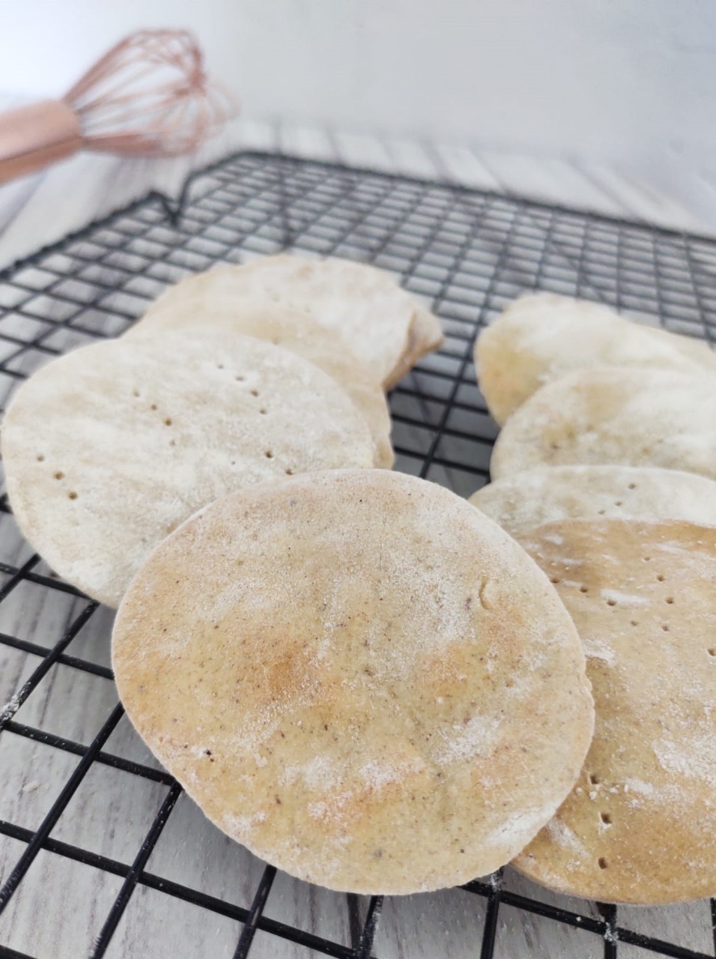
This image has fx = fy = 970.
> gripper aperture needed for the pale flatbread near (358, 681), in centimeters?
~11.0 cm
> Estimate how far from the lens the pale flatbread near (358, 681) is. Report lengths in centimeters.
~22.3 cm
